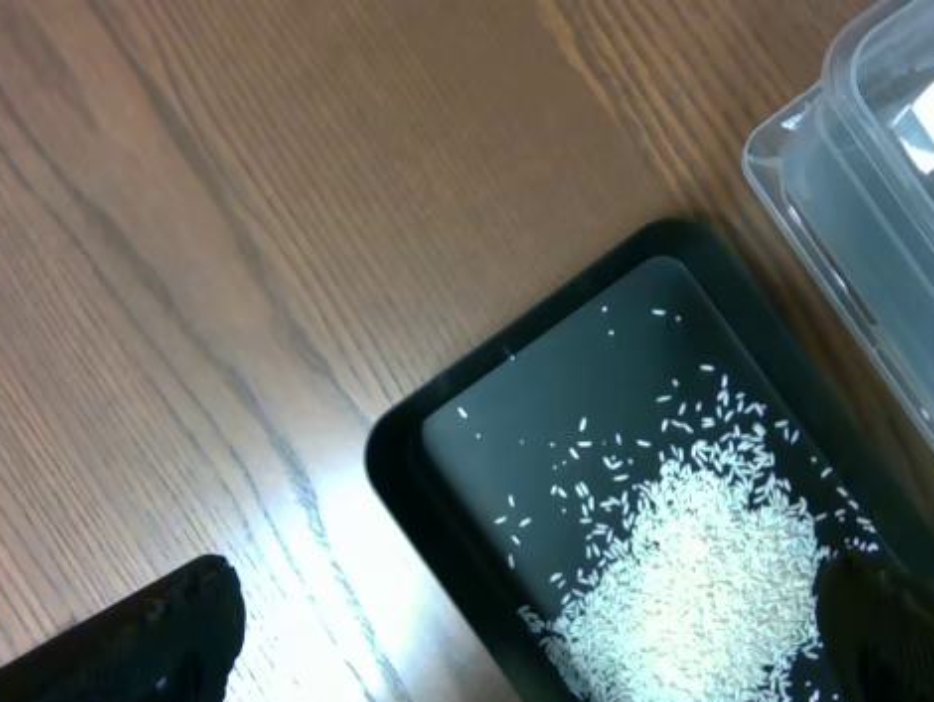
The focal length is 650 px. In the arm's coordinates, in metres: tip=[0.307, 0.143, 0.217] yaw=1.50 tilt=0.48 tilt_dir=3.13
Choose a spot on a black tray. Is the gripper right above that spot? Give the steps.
Black tray: pixel (471, 444)
Where the gripper would land: (536, 439)
Gap right in the image: about -0.033 m
Gap up in the image: about -0.003 m
Image right, in the arm's axes = (cos(yaw), sin(yaw)) = (cos(1.50), sin(1.50)) = (0.071, 0.997)
Image up, in the arm's axes = (-sin(yaw), cos(yaw)) = (-0.997, 0.071)
Move = gap right * image right + gap up * image up = -0.033 * (0.071, 0.997) + (-0.003) * (-0.997, 0.071) = (0.001, -0.033) m
Target = tip + move = (0.307, 0.143) + (0.001, -0.033) = (0.308, 0.110) m
Distance to move = sqrt(0.001^2 + (-0.033)^2) = 0.033 m
Lined up (within 0.02 m)? 0.033 >= 0.02, so no
